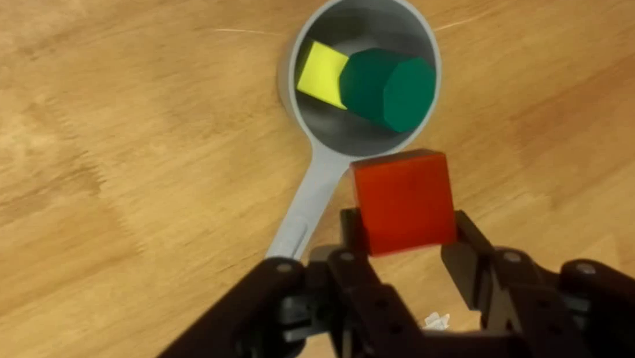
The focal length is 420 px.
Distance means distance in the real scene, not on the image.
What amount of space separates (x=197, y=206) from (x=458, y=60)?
205 millimetres

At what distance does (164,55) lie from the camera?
0.800ft

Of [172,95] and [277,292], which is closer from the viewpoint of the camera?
[277,292]

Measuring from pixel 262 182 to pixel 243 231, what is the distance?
35mm

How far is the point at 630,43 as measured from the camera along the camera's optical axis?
0.345 meters

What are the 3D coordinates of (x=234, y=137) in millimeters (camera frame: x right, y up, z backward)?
(-52, 26, -266)

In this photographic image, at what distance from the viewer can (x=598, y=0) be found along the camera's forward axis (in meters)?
0.325

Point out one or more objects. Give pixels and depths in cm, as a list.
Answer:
- block (404, 203): 14.9 cm

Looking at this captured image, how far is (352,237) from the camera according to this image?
14.1cm

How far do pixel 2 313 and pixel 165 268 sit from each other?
9.2 cm

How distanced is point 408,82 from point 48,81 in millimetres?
190

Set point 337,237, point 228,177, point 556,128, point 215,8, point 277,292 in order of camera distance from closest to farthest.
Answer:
1. point 277,292
2. point 215,8
3. point 228,177
4. point 337,237
5. point 556,128

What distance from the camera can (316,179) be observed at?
28.9 centimetres

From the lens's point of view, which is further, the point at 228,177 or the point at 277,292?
the point at 228,177

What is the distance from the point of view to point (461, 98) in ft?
1.014

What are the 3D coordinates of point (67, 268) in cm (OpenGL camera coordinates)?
(-14.8, -5.3, -25.4)

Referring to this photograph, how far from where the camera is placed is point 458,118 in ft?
1.023

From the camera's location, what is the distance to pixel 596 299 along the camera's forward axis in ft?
0.358
